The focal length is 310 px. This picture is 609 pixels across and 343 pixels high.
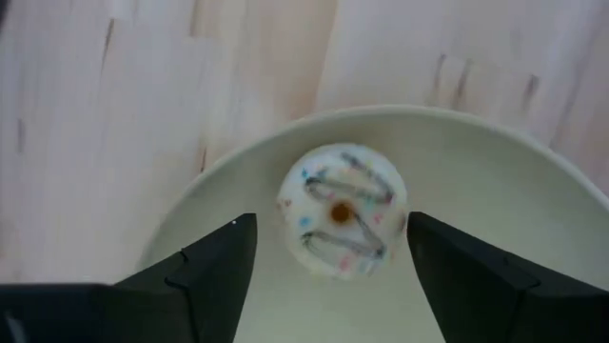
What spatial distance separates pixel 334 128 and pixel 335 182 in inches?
0.73

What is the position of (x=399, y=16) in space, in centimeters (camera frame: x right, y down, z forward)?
(3.6, -6.1, 11.8)

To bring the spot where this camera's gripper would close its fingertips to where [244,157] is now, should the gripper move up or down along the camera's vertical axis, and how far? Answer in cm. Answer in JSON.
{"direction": "up", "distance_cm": 2.5}

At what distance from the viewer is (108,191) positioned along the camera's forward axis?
134mm

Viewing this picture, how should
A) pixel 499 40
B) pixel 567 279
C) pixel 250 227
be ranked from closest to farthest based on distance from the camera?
pixel 567 279 < pixel 250 227 < pixel 499 40

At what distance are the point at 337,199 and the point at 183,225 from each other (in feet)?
0.185

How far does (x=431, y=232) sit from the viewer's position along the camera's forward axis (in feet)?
0.293

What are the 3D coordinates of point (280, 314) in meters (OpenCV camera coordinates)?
(-0.011, 0.060, 0.132)

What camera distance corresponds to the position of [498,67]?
11.9cm

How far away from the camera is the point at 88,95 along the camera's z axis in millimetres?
127

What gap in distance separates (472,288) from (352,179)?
48mm

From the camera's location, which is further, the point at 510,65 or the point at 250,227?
the point at 510,65

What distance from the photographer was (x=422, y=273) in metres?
0.096

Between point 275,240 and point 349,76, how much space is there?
0.235ft

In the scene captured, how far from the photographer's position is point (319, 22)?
11.9cm

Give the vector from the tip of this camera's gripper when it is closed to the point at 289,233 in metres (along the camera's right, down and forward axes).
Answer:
(-0.016, 0.002, 0.001)

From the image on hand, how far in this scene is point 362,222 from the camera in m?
0.109

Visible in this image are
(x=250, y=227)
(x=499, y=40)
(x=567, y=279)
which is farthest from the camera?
(x=499, y=40)

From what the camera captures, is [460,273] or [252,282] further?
[252,282]

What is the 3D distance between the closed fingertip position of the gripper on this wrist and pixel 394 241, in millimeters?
23

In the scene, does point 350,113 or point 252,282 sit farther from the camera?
point 252,282

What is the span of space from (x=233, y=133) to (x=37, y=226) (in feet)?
0.329

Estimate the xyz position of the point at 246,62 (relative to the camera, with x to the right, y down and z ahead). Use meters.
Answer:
(-0.024, -0.045, 0.123)

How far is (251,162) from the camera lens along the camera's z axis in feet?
0.354

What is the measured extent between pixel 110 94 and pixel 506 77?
0.525ft

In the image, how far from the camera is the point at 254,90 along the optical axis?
124 millimetres

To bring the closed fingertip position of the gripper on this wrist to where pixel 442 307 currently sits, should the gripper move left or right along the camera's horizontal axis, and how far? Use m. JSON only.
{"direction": "right", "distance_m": 0.027}
